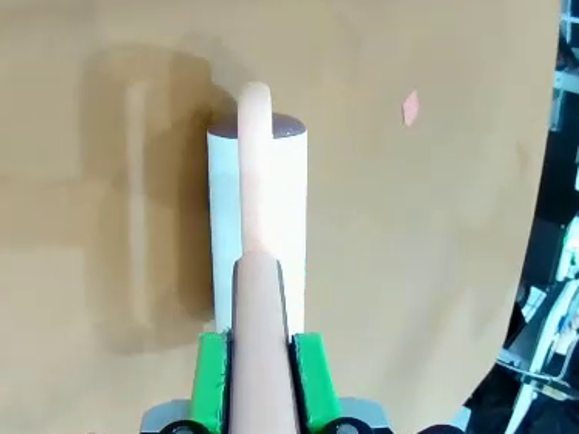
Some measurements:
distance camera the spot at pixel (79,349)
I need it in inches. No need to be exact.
8 inches
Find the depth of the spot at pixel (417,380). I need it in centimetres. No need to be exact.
56 centimetres
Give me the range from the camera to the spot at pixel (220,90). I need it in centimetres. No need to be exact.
24 centimetres
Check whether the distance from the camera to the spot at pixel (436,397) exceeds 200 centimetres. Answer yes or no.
No
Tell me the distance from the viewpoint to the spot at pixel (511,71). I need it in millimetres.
530 millimetres
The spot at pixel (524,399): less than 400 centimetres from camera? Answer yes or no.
Yes
